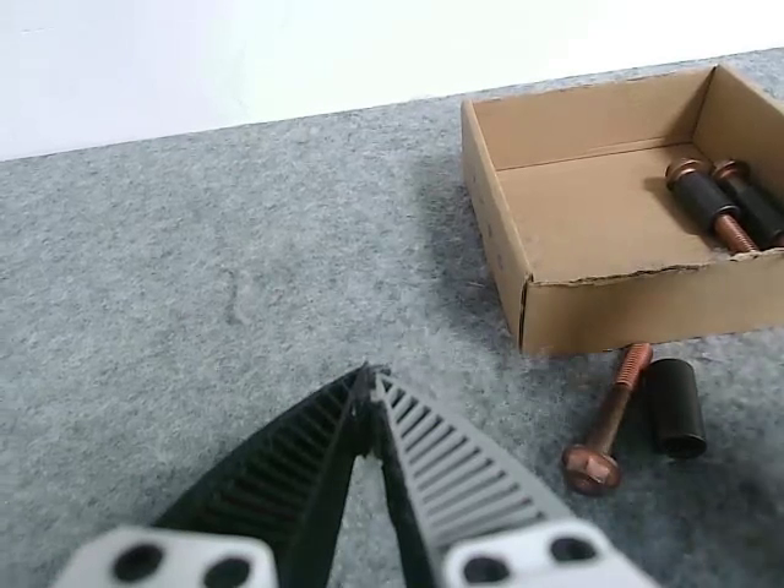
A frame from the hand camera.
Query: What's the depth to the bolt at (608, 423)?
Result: 20.8 centimetres
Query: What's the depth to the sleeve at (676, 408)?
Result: 20.3 centimetres
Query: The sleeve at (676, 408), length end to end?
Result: 3.8 centimetres
